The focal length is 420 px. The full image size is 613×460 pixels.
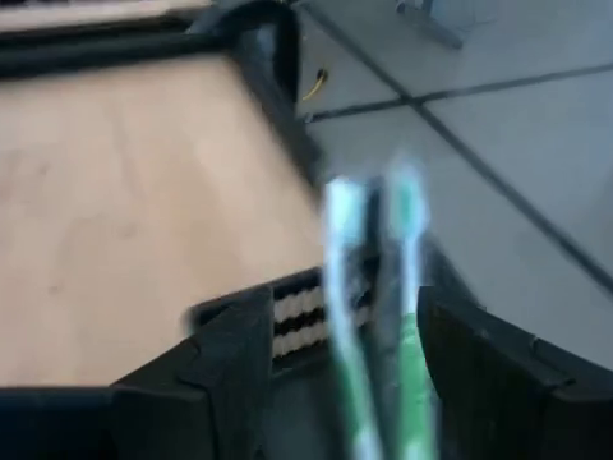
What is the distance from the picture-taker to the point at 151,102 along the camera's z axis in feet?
1.181

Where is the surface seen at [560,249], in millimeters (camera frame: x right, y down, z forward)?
(886, 69, 1431)

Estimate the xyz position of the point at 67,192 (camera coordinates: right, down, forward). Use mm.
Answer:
(-164, -26, 279)

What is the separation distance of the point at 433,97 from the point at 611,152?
0.845 m

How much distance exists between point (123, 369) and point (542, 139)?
2.139 metres

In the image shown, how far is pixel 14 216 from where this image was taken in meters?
0.261

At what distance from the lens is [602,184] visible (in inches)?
66.96

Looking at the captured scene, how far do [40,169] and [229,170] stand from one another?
0.136 metres

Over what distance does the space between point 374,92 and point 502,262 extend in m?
1.144

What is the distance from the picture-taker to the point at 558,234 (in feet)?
4.876

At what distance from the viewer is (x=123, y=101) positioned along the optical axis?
35.9 centimetres

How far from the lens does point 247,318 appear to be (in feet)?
0.269

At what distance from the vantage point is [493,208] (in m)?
1.558

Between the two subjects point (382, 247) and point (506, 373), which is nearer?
point (506, 373)

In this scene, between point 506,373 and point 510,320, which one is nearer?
point 506,373

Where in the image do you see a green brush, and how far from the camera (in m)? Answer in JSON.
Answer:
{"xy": [405, 307], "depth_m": 0.171}

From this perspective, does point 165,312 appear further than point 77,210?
No

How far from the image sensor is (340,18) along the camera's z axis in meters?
2.795
